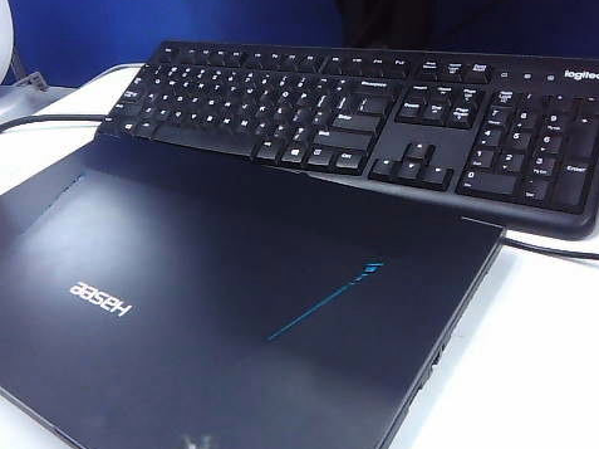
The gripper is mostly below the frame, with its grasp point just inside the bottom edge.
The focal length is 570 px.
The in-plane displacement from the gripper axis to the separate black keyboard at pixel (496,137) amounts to 17.8 centimetres right and 7.9 centimetres down.
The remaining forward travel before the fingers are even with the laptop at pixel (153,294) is 20.1 centimetres.
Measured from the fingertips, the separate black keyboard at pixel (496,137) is 37.3 centimetres away.
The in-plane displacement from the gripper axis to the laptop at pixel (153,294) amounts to 5.1 centimetres left and 12.9 centimetres down.
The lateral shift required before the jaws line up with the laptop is 5.1 centimetres left.
